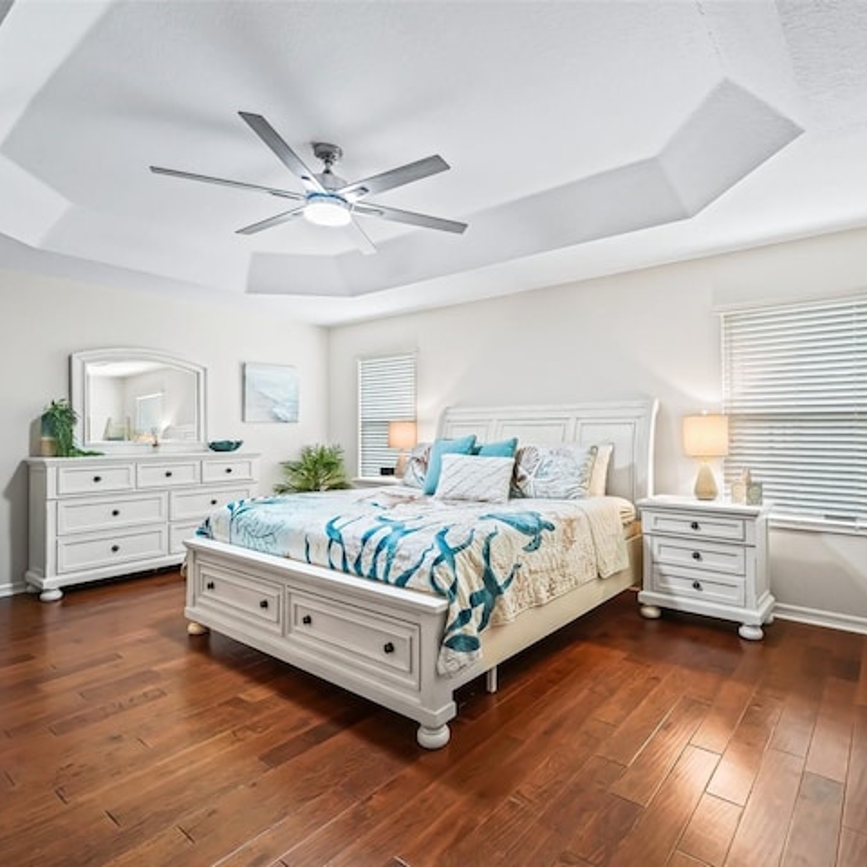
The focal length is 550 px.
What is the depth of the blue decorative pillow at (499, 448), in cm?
409.8
